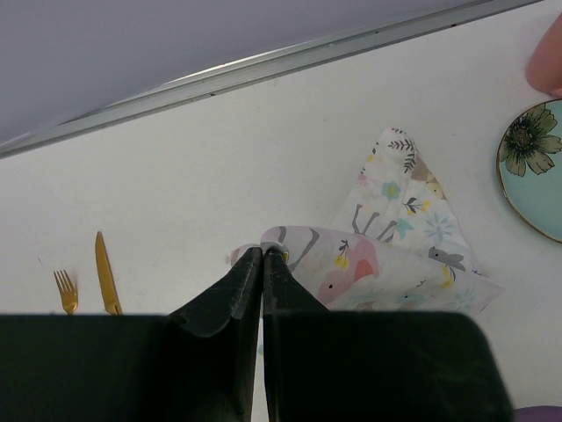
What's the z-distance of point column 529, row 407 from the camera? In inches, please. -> about 15.1 inches
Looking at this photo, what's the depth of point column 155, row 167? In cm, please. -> about 51.9 centimeters
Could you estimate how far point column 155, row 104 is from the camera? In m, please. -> about 0.549 meters
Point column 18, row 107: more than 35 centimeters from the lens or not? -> yes
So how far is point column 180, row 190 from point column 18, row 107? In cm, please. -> about 27.7 centimeters
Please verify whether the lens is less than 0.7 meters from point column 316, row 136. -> yes
